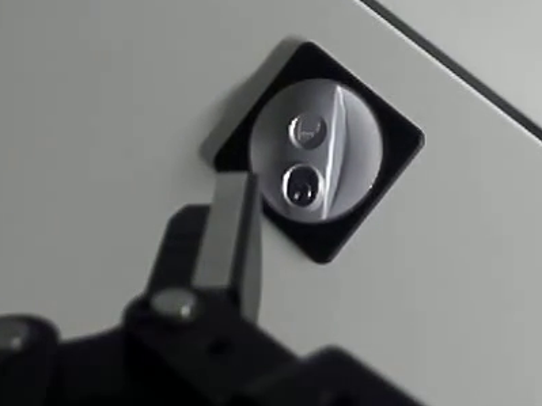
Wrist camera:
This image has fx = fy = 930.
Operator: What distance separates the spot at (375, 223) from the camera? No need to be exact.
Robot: 502 mm
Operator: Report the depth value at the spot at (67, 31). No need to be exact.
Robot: 576 mm
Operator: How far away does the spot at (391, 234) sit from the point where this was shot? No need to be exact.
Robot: 498 mm
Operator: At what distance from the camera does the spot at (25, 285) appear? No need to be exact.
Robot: 573 mm
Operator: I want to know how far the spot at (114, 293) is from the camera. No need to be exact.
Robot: 552 mm
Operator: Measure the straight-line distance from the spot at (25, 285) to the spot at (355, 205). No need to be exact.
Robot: 210 mm
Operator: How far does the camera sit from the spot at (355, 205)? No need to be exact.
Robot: 496 mm
